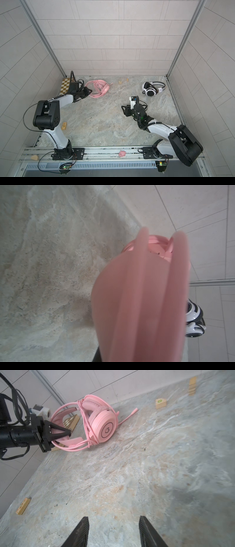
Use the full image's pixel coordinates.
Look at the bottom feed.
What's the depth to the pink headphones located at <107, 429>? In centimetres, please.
33.1 centimetres.

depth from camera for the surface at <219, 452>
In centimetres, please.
19.1 centimetres.

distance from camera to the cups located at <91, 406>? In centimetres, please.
31.0 centimetres.

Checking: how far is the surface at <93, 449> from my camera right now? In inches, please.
15.2 inches.

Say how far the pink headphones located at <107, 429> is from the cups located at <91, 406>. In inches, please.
3.2 inches.

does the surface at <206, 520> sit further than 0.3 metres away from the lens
No.

